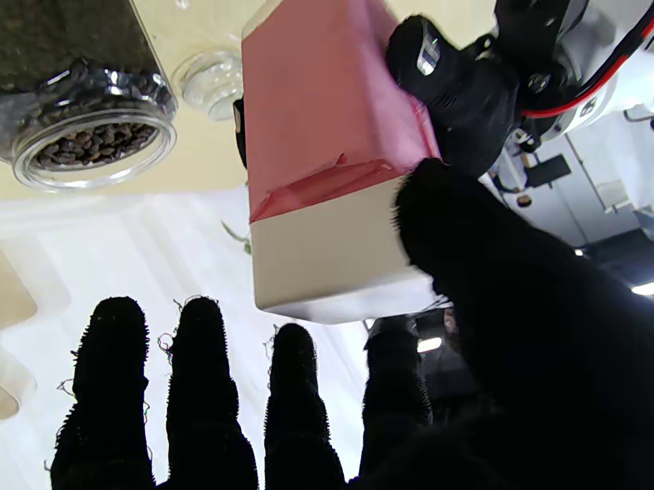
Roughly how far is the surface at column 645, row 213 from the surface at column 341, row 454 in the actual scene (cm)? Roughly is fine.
Somewhere around 253 cm.

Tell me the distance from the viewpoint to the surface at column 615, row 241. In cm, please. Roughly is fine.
Estimated at 399 cm.

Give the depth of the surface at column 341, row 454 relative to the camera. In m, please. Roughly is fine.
I'd estimate 0.87 m.

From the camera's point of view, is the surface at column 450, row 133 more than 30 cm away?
no

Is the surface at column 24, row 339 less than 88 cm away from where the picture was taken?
yes

